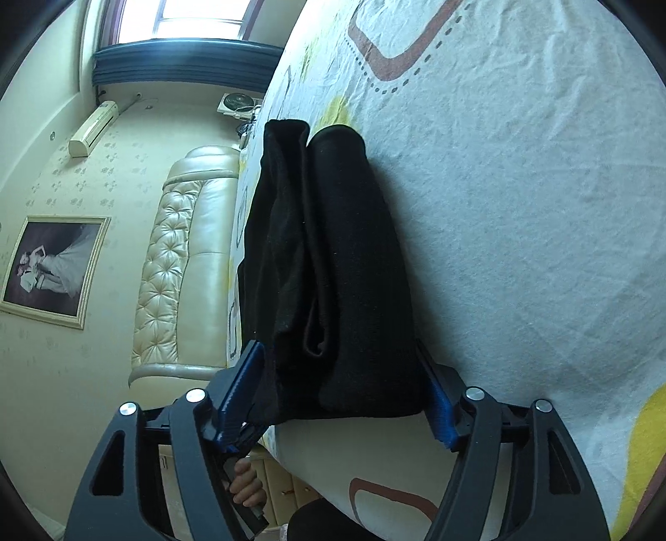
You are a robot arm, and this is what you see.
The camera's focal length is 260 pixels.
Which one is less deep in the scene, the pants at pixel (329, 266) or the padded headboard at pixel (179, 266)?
Looks like the pants.
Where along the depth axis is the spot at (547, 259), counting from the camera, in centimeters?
I'd estimate 5.9 cm.
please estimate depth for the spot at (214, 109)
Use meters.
The camera is 2.195 m from the spot at (214, 109).
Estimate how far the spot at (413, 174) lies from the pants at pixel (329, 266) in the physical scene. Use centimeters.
I'd say 6.6 cm.
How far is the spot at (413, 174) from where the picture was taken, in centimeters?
Its depth is about 12.0 cm.
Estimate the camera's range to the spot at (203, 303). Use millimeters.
I'd say 1165 mm.
